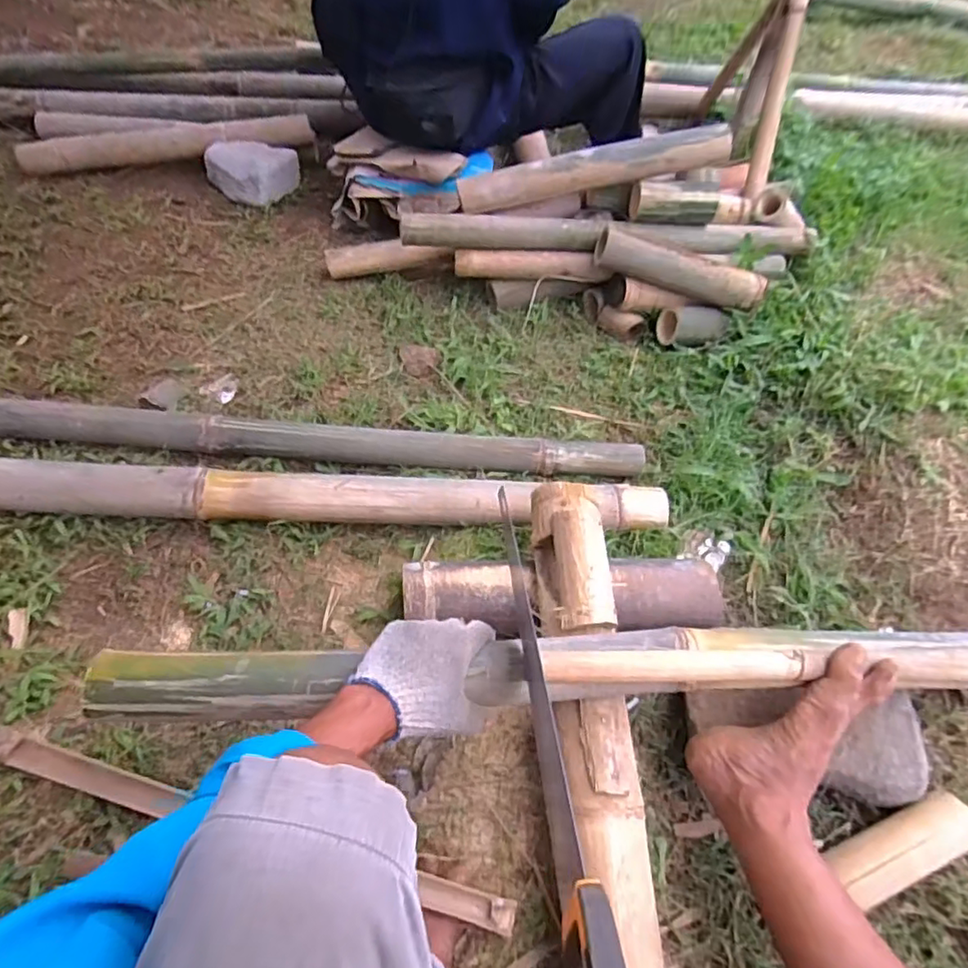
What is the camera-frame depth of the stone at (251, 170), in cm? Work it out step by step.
Opposite edges: (203, 162), (300, 181)
True span across the line of sight ~ 24.3 cm
Span in the image = sqrt((300 - 203)**2 + (181 - 162)**2) = 99 px
Focal length ~ 590 px
Distance = focal length * true span / span in the image = 590 * 24.3 / 99 = 144.8 cm
